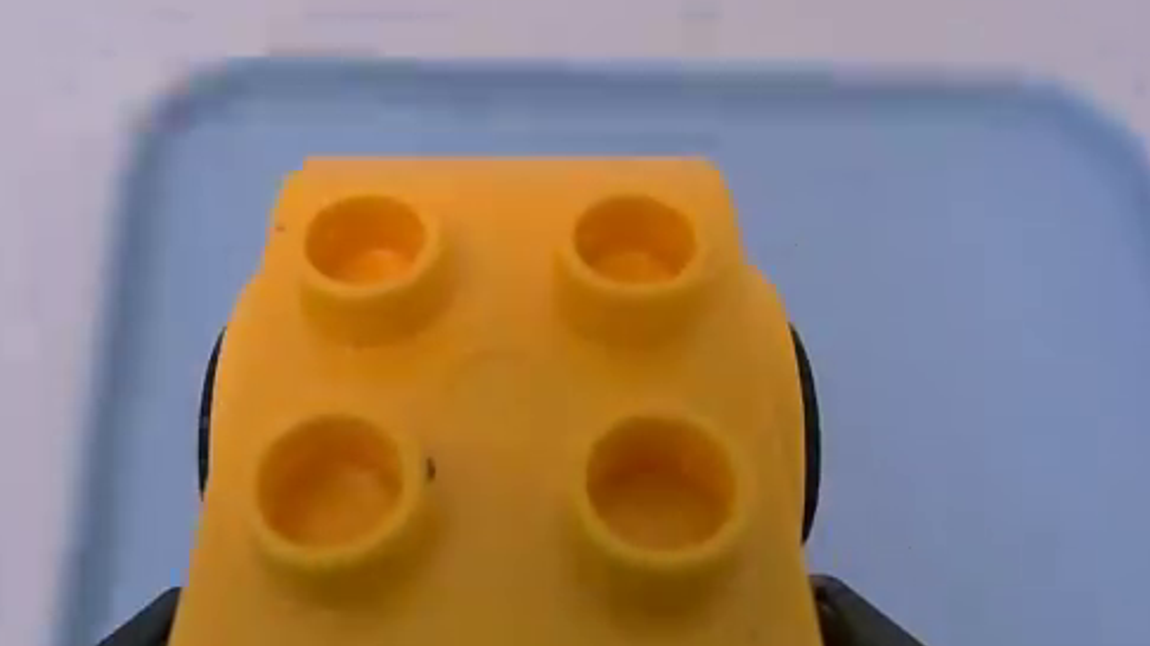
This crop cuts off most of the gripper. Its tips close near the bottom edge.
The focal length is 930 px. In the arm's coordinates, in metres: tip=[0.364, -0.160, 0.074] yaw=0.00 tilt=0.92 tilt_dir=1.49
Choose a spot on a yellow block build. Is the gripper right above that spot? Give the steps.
Yellow block build: pixel (486, 512)
Going straight down, the gripper lands at: (501, 635)
Gap right in the image ≈ -0.004 m
Gap up in the image ≈ 0.005 m
Image right, in the arm's axes = (cos(yaw), sin(yaw)) = (cos(0.00), sin(0.00)) = (1.000, 0.000)
Image up, in the arm's axes = (-sin(yaw), cos(yaw)) = (0.000, 1.000)
Move = gap right * image right + gap up * image up = -0.004 * (1.000, 0.000) + 0.005 * (0.000, 1.000) = (-0.004, 0.005) m
New position = tip + move = (0.364, -0.160) + (-0.004, 0.005) = (0.360, -0.155) m
Distance to move = sqrt((-0.004)^2 + 0.005^2) = 0.006 m
Lined up (within 0.02 m)? 0.006 < 0.02, so yes
